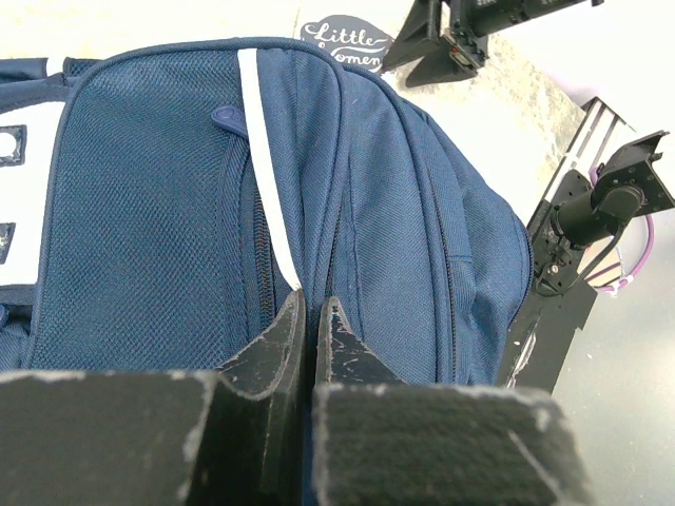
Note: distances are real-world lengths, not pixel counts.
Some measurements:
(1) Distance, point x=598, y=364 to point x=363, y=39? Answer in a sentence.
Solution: Measured in 3D, the distance from point x=598, y=364 to point x=363, y=39 is 49.5 centimetres.
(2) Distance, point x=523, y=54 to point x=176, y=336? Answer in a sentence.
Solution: Measured in 3D, the distance from point x=523, y=54 to point x=176, y=336 is 72.5 centimetres.
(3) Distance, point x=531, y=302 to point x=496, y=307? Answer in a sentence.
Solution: Measured in 3D, the distance from point x=531, y=302 to point x=496, y=307 is 33.2 centimetres.
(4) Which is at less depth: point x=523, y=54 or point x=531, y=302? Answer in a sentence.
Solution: Looking at point x=523, y=54 and point x=531, y=302, the camera sits closer to point x=531, y=302.
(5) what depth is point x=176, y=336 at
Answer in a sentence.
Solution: The depth of point x=176, y=336 is 15.7 centimetres.
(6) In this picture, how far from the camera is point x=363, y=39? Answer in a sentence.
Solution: The range from the camera to point x=363, y=39 is 51.2 centimetres.
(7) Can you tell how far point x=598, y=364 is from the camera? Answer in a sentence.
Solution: The z-distance from the camera to point x=598, y=364 is 50.0 centimetres.
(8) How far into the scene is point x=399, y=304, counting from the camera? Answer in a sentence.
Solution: Measured from the camera, point x=399, y=304 is 17.3 centimetres away.
